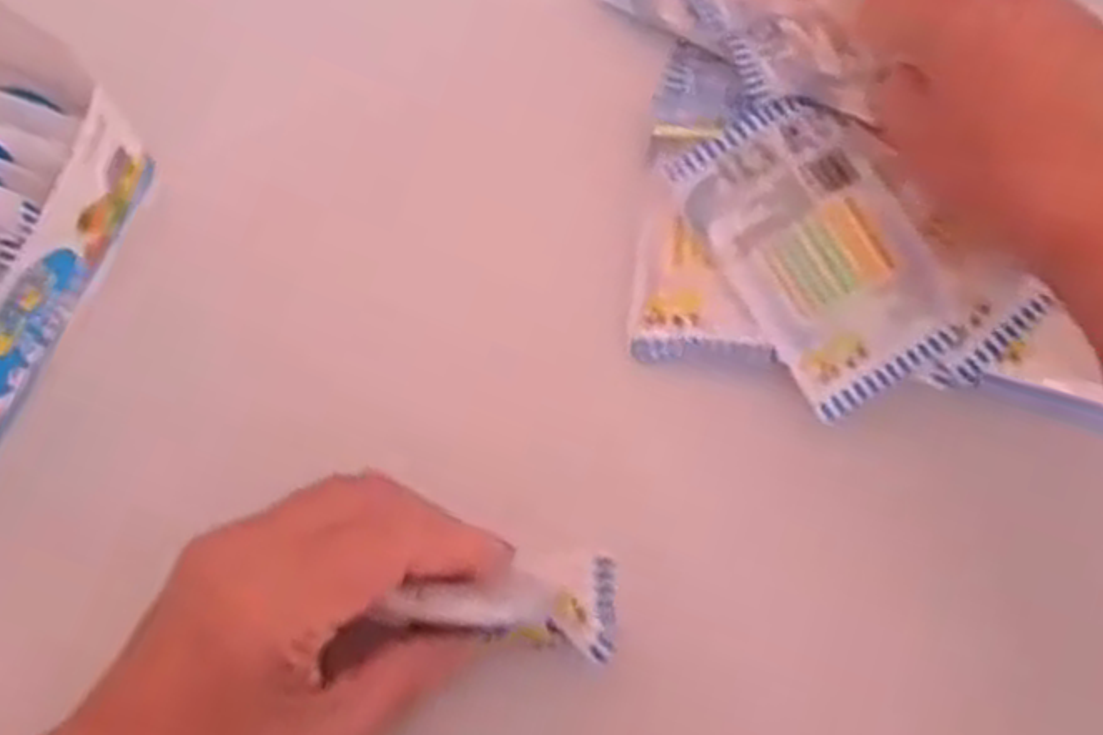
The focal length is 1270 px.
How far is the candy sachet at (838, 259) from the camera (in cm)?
42.5
